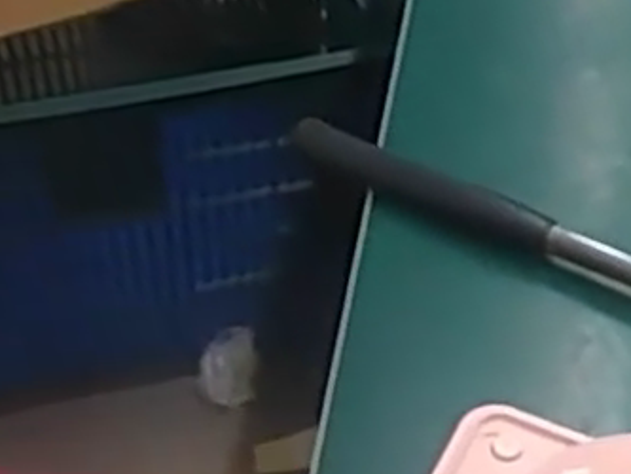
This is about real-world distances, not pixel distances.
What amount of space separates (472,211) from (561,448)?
6.09 inches

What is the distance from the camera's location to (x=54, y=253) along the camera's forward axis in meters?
1.313

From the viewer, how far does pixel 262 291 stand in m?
1.385

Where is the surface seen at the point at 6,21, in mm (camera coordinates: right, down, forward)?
(-295, -204, 1260)

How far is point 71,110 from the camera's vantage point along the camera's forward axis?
1.169 metres

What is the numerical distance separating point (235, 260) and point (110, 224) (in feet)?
0.477

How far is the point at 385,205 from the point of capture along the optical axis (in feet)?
1.900

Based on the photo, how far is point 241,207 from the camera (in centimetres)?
131.5

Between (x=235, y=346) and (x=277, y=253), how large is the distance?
13.0 centimetres

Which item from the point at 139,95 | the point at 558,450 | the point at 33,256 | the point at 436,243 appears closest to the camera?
the point at 558,450

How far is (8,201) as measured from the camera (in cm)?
125.6

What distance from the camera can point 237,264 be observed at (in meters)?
1.363

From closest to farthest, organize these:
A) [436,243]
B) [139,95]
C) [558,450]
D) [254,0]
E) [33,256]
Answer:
[558,450] → [436,243] → [139,95] → [33,256] → [254,0]

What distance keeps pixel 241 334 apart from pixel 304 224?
161 mm

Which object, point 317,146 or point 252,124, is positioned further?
point 252,124

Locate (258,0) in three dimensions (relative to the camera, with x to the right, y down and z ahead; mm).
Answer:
(-73, -306, 1709)

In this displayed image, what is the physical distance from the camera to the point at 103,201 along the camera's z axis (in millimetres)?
1244

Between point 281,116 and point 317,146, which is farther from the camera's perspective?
point 281,116

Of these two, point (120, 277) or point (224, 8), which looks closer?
point (120, 277)

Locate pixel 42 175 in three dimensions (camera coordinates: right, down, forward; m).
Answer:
(-0.256, -0.057, 1.228)

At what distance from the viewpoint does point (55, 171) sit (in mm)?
1218

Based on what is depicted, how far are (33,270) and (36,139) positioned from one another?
7.60 inches

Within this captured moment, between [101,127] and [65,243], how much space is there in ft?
0.583
